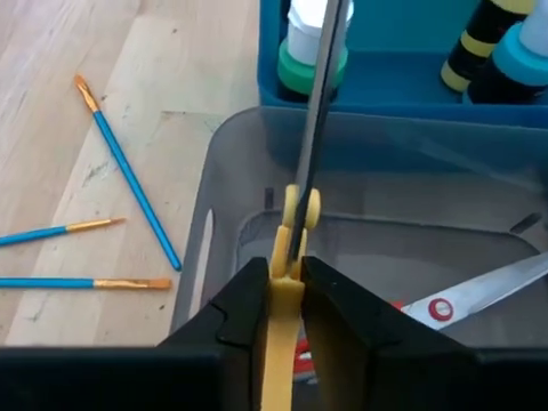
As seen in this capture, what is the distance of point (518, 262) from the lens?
0.698 ft

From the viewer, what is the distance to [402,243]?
0.219 meters

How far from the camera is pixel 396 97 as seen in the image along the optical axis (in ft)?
0.890

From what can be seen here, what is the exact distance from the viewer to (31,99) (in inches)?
10.14

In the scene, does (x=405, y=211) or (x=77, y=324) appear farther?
(x=405, y=211)

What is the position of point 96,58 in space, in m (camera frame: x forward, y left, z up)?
(0.279, 0.139, 0.114)

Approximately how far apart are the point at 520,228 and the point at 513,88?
0.083 m

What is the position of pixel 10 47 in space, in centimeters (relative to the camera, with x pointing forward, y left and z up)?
(28.1, 21.1, 12.7)

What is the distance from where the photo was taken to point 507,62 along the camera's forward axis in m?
0.191

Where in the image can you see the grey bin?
(222, 160)

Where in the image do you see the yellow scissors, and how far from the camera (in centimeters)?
[293,247], 9.4 centimeters

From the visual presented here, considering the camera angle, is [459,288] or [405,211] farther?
[405,211]

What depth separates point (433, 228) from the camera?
225mm

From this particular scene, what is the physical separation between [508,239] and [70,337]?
0.251 meters

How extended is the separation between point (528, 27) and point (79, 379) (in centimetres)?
22.5

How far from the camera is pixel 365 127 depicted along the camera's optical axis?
0.187 meters

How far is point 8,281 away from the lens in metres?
0.194

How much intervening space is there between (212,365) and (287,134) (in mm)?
153

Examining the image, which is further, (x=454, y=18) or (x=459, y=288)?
(x=454, y=18)
